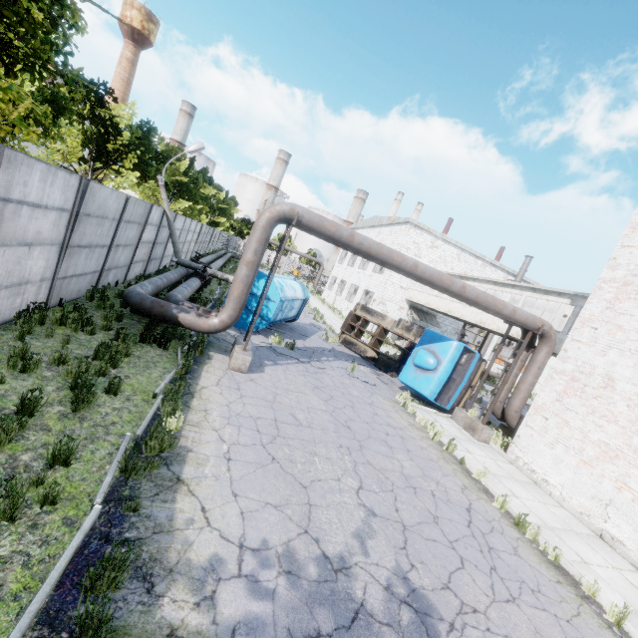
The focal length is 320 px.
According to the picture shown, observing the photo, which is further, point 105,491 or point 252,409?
point 252,409

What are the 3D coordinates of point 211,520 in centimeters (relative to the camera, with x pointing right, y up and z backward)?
(-152, -286, -452)

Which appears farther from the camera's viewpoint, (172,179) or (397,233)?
(397,233)

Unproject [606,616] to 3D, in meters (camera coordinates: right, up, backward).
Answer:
(5.23, -5.41, -5.80)

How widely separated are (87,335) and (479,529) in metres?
10.5

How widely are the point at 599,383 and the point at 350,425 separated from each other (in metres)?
8.13

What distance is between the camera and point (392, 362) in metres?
17.6

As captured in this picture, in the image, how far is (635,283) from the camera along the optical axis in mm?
10188

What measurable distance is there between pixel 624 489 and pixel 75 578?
1240 cm

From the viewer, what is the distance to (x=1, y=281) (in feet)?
21.9

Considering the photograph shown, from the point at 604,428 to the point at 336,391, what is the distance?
327 inches

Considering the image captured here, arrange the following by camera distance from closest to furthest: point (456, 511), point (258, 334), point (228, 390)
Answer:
point (456, 511)
point (228, 390)
point (258, 334)

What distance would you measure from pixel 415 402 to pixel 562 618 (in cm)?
866

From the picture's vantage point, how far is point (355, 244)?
389 inches

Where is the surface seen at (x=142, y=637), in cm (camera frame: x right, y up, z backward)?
(-168, -302, -303)

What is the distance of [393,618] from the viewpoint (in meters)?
4.20

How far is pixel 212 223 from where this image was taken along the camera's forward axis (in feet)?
152

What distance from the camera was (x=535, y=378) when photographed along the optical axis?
1271 centimetres

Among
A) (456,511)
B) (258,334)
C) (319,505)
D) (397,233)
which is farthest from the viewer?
(397,233)

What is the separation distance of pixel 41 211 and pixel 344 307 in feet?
105

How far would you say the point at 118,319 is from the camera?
989 centimetres

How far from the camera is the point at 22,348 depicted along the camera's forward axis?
20.3 feet

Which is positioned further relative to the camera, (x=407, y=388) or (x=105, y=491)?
(x=407, y=388)
